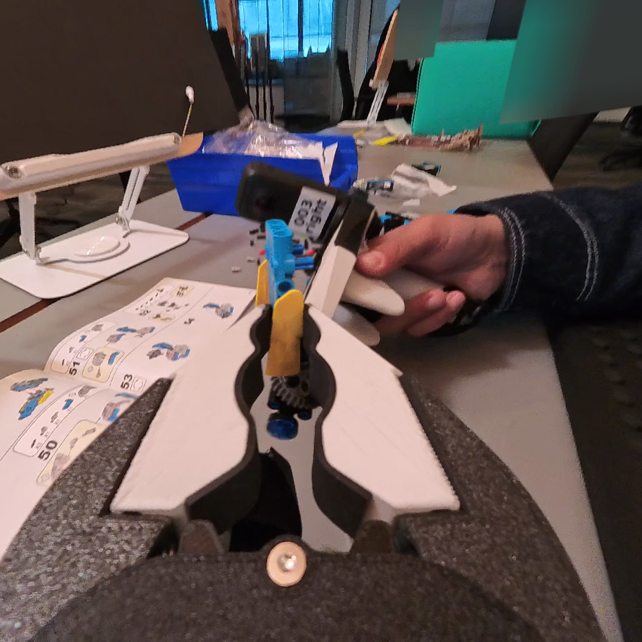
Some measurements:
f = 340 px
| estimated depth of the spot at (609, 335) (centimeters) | 31 |
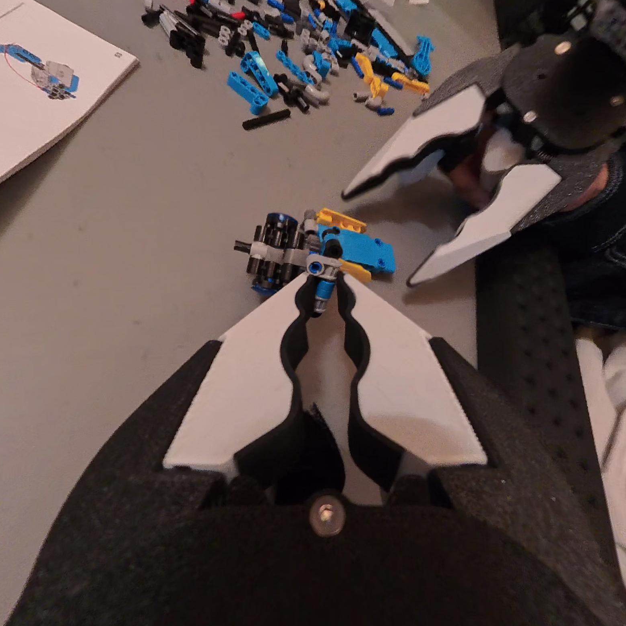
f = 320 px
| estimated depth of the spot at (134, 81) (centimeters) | 20 |
